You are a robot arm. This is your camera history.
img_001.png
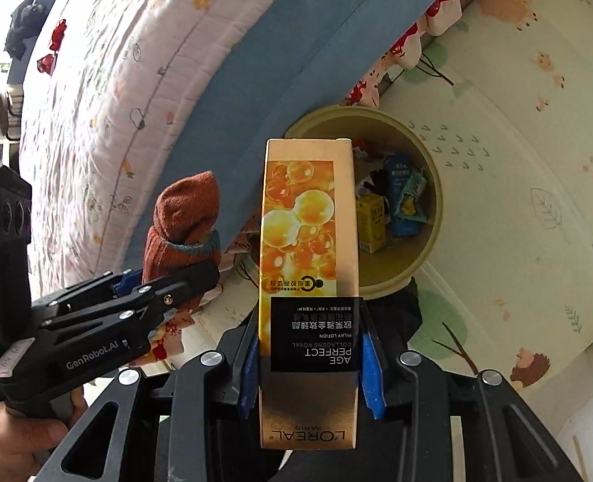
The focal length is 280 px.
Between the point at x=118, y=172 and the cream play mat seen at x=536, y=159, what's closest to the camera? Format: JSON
{"result": "point at x=118, y=172"}

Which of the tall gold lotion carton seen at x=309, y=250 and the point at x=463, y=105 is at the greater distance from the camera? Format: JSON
{"result": "point at x=463, y=105"}

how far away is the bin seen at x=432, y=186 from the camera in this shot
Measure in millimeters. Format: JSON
{"result_mm": 360}

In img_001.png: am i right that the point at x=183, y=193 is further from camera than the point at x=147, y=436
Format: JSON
{"result": true}

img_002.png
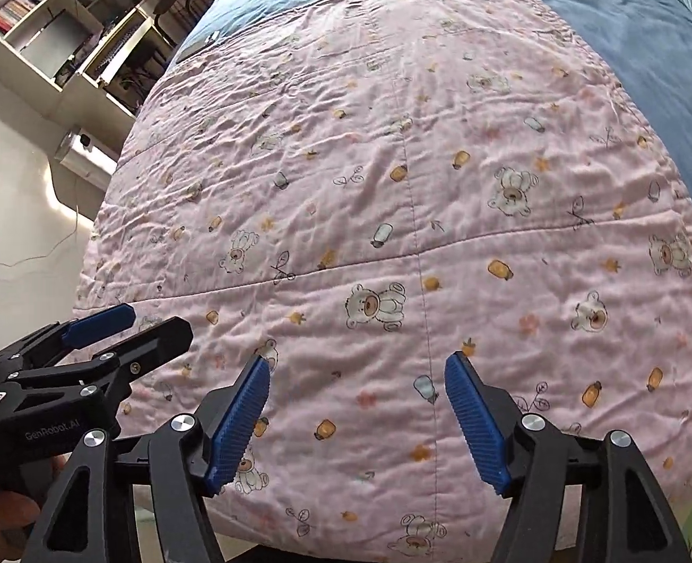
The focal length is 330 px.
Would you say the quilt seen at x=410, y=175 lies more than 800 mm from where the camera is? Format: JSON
{"result": false}

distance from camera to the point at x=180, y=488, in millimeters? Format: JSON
{"result_mm": 55}

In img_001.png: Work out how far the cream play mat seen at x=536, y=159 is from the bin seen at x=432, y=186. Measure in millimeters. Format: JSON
{"result_mm": 364}

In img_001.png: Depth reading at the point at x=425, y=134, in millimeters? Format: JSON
{"result_mm": 552}

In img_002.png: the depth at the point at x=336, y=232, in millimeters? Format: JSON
{"result_mm": 340}

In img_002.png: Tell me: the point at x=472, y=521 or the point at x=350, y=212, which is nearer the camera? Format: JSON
{"result": "point at x=472, y=521"}

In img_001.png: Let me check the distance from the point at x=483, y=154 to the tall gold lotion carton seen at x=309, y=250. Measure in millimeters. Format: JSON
{"result_mm": 601}

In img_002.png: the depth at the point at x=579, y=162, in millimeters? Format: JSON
{"result_mm": 265}

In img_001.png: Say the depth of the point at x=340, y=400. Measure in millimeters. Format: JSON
{"result_mm": 90}

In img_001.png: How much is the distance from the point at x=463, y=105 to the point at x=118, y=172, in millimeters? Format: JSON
{"result_mm": 663}

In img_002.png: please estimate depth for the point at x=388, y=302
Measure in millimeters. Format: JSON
{"result_mm": 301}

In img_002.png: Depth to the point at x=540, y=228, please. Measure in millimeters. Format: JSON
{"result_mm": 267}

